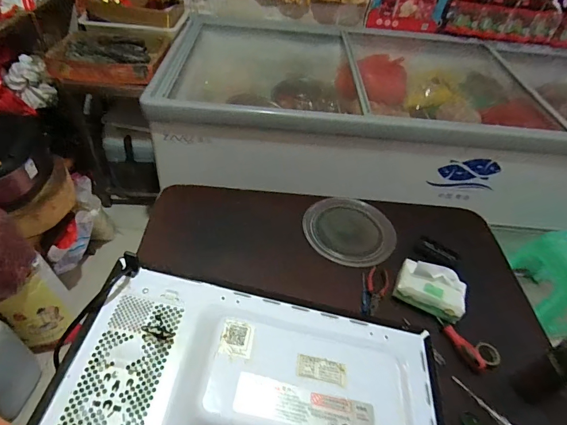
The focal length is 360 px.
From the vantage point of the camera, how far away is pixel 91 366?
0.38m

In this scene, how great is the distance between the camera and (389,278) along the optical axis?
2.976ft

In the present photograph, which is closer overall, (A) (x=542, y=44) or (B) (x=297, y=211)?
(B) (x=297, y=211)

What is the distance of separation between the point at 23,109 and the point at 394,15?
1992mm

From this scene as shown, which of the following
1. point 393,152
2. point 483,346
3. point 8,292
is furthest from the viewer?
point 393,152

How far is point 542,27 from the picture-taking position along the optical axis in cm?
211.3

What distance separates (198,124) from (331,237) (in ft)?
2.51

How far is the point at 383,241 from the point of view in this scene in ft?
3.23

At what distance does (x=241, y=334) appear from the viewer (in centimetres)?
40.8

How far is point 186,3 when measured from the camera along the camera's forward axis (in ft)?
6.50

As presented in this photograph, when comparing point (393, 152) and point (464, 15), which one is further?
point (464, 15)

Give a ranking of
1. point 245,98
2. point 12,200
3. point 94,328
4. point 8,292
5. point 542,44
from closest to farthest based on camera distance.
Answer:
point 94,328 < point 8,292 < point 12,200 < point 245,98 < point 542,44

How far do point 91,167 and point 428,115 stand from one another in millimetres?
1821

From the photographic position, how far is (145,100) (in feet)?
4.32

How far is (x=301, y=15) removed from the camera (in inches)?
80.21

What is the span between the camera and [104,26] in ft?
5.66

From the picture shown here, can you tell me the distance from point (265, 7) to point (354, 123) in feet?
3.38

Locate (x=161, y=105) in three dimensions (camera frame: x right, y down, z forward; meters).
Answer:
(-0.461, -0.402, 1.336)

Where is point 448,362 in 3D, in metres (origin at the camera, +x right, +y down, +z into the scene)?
(0.339, 0.310, 0.774)

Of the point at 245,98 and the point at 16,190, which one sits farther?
the point at 245,98

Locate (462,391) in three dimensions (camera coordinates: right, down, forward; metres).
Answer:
(0.347, 0.350, 0.737)

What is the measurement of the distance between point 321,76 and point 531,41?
117.1 centimetres

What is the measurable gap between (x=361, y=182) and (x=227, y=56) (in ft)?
3.96
